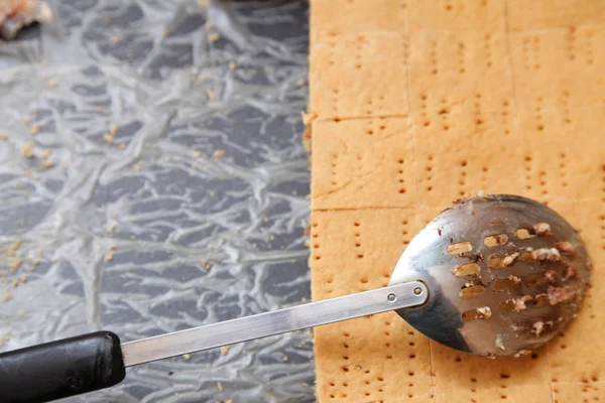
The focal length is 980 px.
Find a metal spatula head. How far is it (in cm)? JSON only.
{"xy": [496, 275], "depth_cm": 47.8}
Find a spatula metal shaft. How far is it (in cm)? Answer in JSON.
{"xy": [276, 323], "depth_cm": 47.6}
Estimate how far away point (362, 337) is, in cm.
50.0
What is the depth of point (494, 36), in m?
0.565
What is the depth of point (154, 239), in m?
0.565
